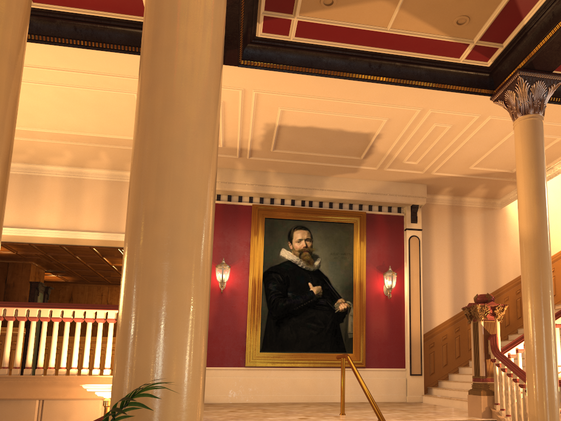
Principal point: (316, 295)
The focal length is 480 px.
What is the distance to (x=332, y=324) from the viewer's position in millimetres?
10186

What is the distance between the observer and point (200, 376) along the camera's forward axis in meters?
1.86

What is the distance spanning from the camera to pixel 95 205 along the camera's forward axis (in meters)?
9.92

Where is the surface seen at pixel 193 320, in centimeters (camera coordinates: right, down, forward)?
(-48, 10, 184)

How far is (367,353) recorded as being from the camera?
10.3m

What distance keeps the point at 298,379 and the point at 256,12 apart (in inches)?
263

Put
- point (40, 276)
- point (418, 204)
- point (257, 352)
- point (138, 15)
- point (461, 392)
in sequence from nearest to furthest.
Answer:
point (138, 15) → point (461, 392) → point (257, 352) → point (418, 204) → point (40, 276)

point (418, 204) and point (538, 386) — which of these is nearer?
point (538, 386)

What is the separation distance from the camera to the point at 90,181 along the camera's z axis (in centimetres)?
998

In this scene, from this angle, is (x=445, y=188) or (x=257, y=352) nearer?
(x=257, y=352)

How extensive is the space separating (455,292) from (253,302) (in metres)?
4.71

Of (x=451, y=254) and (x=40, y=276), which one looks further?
(x=40, y=276)

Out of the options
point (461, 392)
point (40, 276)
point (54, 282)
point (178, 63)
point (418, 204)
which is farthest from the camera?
point (54, 282)

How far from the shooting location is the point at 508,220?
11646mm

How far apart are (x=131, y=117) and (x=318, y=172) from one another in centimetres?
380

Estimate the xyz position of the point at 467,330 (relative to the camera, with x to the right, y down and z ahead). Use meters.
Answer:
(3.46, 0.80, 10.99)

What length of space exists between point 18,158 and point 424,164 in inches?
320

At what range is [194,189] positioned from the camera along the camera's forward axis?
190 cm

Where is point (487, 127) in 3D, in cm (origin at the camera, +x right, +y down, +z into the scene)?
(288, -288, 820)

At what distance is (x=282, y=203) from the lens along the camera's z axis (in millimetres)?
10442

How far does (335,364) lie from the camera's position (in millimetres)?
10037

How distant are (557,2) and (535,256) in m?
2.77

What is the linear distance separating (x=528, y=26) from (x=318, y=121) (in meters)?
3.46
